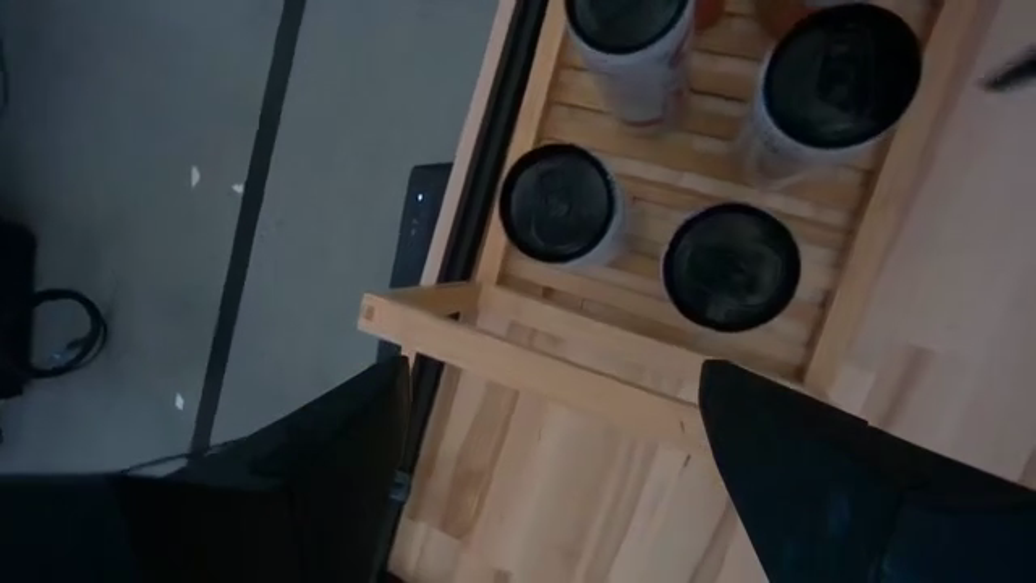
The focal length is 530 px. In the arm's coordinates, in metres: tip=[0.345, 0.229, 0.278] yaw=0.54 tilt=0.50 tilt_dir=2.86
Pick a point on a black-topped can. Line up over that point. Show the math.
Black-topped can: at (562, 203)
Spot straight below the gripper: (673, 326)
Offset right in the picture: about -0.037 m
Offset up in the picture: about 0.063 m
Picture right, in the arm's axes = (cos(yaw), sin(yaw)) = (cos(0.54), sin(0.54)) = (0.858, 0.514)
Picture up, in the arm's axes = (-sin(yaw), cos(yaw)) = (-0.514, 0.858)
Move = offset right * picture right + offset up * picture up = -0.037 * (0.858, 0.514) + 0.063 * (-0.514, 0.858) = (-0.064, 0.035) m
Target = tip + move = (0.345, 0.229) + (-0.064, 0.035) = (0.281, 0.264) m
Length of the move = sqrt((-0.064)^2 + 0.035^2) = 0.073 m
Lined up before the move (within 0.02 m)? 0.073 >= 0.02, so no
